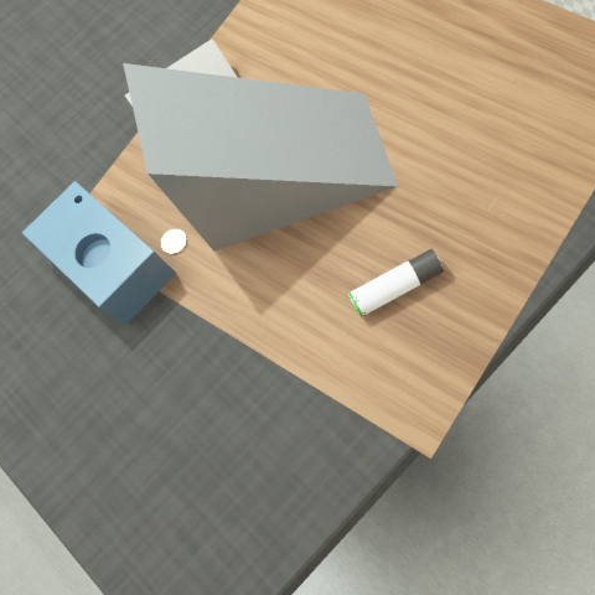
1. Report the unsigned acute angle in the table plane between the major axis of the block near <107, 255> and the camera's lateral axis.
44 degrees.
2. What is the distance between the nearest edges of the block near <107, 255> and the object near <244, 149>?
0.03 m.
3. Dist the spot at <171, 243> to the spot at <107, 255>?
0.05 m.
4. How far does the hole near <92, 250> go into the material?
0.01 m.
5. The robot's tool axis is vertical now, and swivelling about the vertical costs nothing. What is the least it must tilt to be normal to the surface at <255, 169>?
39 degrees.
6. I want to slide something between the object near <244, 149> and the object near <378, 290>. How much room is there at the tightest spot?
0.06 m.
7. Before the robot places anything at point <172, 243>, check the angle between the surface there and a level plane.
0 degrees.
